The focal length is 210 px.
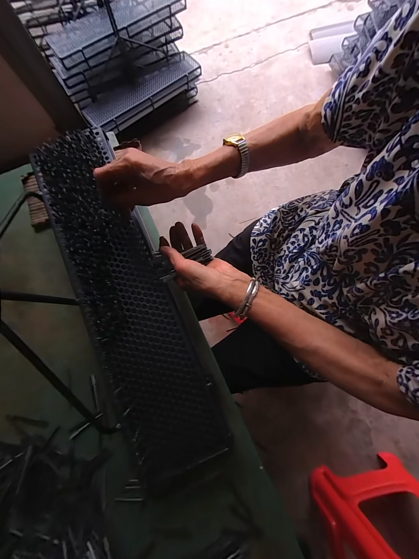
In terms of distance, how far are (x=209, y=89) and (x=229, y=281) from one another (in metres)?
1.496

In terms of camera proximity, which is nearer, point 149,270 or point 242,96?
point 149,270

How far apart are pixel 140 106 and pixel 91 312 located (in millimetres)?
1148

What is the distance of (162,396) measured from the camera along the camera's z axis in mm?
327

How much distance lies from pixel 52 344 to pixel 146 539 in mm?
352

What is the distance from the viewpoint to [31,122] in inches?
40.57

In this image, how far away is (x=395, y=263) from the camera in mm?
218

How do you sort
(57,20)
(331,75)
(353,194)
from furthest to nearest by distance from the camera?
(331,75) → (57,20) → (353,194)

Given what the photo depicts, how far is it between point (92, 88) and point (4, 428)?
1.431 meters

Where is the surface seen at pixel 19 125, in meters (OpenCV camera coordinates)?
(-0.905, -0.732, 1.022)

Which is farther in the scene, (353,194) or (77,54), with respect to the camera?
(77,54)

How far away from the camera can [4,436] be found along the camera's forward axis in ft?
1.226

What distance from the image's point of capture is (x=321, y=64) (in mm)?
1260

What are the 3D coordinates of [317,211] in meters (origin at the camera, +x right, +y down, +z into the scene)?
(0.184, -0.116, 0.366)

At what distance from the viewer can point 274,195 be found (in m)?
1.110

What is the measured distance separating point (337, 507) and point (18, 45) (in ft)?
6.698

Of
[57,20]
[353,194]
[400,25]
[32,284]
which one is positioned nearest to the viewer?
[400,25]

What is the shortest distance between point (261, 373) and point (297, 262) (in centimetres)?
27.3

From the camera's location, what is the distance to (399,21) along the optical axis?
17.1 centimetres

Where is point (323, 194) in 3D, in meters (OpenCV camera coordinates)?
(0.214, -0.159, 0.403)

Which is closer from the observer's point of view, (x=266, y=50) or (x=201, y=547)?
(x=201, y=547)

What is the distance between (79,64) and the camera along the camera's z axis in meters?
0.952

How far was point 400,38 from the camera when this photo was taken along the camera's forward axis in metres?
0.165
